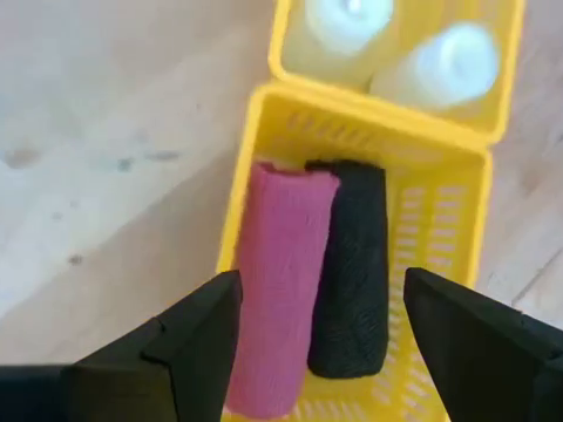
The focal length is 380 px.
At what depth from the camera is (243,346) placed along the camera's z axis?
0.14 meters

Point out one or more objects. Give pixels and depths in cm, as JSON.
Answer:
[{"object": "yellow bin", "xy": [474, 236], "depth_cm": 16.0}, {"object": "pink cylinder", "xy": [277, 281], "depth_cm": 13.8}]

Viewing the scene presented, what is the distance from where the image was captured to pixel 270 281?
13.8 cm

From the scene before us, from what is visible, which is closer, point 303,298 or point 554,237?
point 303,298

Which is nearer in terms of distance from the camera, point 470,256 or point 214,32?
point 470,256

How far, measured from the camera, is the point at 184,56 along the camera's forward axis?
18.2cm

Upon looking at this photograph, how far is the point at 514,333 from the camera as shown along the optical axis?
0.06 meters

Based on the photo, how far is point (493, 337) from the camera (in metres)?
0.07

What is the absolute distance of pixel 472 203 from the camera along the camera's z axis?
0.16m

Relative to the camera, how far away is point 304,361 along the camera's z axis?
0.15m

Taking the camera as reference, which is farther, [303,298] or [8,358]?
[8,358]

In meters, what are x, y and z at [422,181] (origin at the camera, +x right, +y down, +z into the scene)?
(0.072, -0.015, 0.192)

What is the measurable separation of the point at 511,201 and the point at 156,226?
214mm

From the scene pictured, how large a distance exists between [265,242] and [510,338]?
0.291ft

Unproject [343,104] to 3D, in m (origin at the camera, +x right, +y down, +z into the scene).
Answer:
(0.022, -0.038, 0.137)

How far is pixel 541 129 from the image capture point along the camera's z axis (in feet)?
0.80

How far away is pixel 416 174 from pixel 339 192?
5.4 cm

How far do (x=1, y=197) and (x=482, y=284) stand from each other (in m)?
0.26
